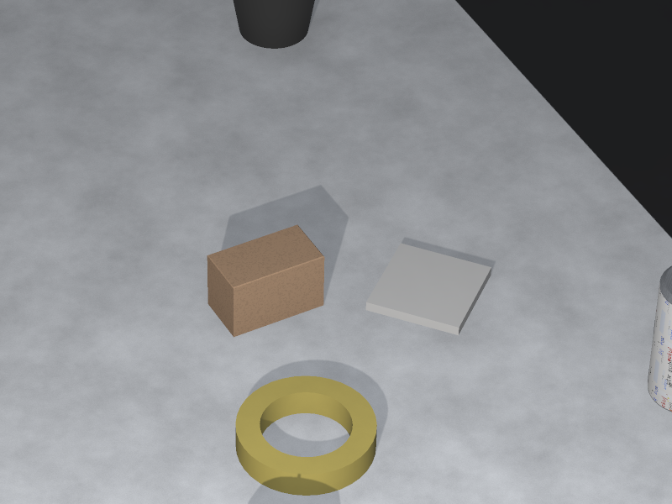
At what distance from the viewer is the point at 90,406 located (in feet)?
7.86

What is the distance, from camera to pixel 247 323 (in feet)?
8.07

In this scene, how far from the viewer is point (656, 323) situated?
2.37m

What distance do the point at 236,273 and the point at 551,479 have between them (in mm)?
325

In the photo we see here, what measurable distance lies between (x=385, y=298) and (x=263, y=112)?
294 mm

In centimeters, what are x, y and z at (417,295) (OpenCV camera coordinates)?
(7.1, 3.8, 249.5)

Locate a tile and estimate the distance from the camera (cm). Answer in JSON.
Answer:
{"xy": [428, 289], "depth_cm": 250.1}

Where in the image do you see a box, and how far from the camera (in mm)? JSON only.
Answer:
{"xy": [265, 280], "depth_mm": 2440}

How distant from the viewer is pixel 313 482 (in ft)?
7.59

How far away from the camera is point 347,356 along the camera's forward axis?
2.45 meters

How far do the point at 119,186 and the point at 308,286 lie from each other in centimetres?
24.2

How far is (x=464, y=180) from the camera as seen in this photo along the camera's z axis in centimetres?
263.0

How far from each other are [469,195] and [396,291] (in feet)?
0.52

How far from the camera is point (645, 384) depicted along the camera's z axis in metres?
2.43

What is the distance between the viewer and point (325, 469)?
7.580ft

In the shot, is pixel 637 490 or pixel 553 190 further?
pixel 553 190

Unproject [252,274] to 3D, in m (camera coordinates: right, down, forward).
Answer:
(-0.071, 0.019, 2.439)

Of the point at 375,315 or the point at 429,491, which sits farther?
the point at 375,315
